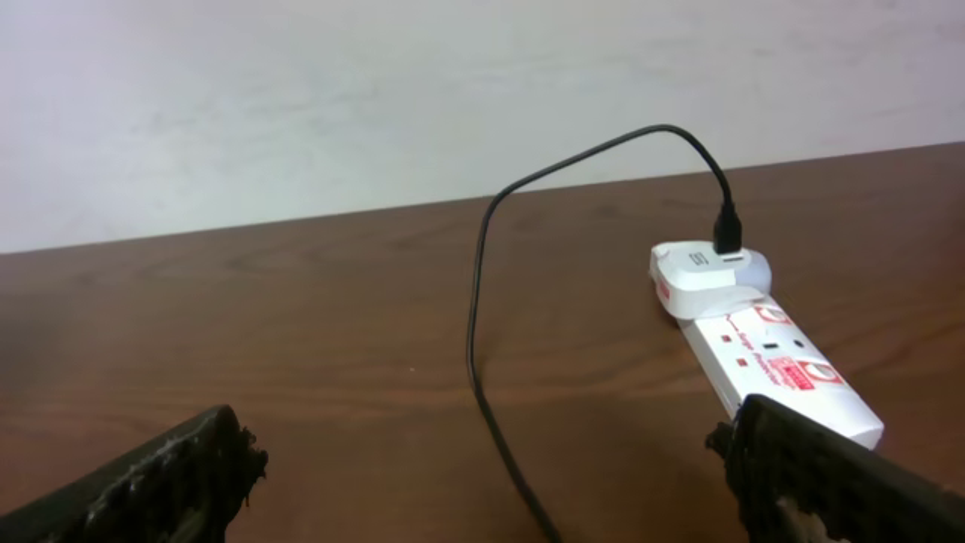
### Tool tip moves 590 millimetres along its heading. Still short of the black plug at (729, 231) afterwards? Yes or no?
No

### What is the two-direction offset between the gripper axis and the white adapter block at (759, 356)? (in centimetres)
Right by 17.0 centimetres and down by 10.0 centimetres

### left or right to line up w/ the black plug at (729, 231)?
Right

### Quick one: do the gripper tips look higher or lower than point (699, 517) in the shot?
Higher

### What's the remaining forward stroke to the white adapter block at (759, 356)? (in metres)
~0.177 metres

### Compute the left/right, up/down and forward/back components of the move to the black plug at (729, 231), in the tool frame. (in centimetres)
Right by 17.0 centimetres, down by 4.4 centimetres and forward by 24.3 centimetres

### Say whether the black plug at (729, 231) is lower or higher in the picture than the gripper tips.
Higher

